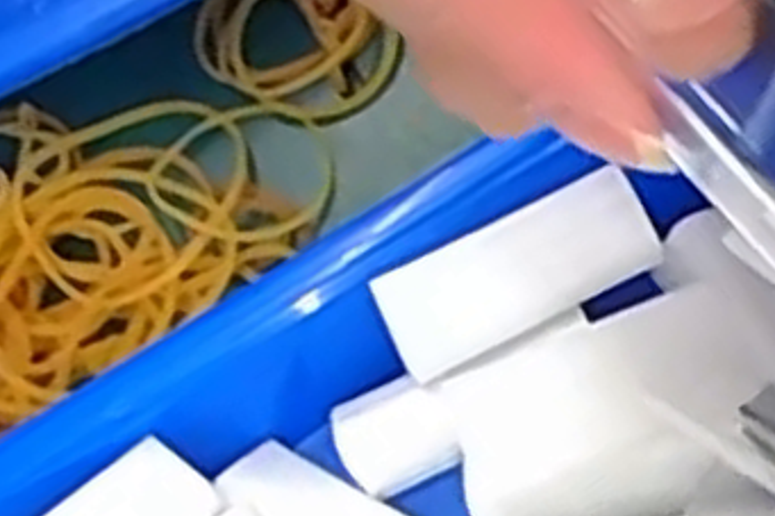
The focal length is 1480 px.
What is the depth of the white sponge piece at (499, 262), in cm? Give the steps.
Endpoints: (390, 336), (644, 209)
True span ≈ 4.6 cm
Apparent span = √((644 − 390)² + (336 − 209)²) = 284 px
Distance from the camera = focal length × true span / apparent span = 1480 × 4.6 / 284 = 24.0 cm
